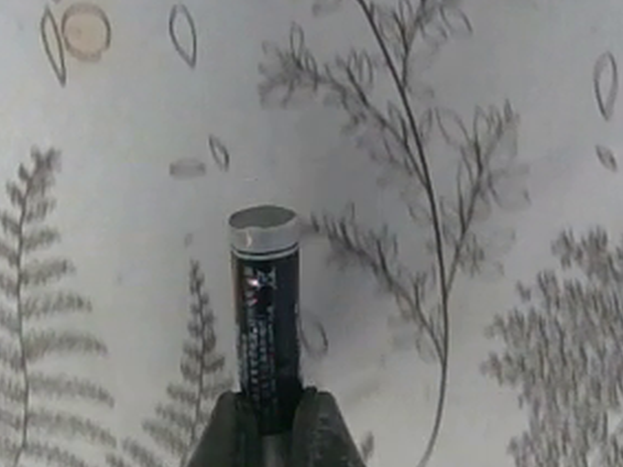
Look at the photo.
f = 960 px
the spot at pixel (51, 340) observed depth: 0.155 m
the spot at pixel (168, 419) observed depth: 0.160 m
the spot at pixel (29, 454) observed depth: 0.162 m
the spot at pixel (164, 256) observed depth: 0.151 m
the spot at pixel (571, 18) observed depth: 0.141 m
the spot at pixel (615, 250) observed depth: 0.153 m
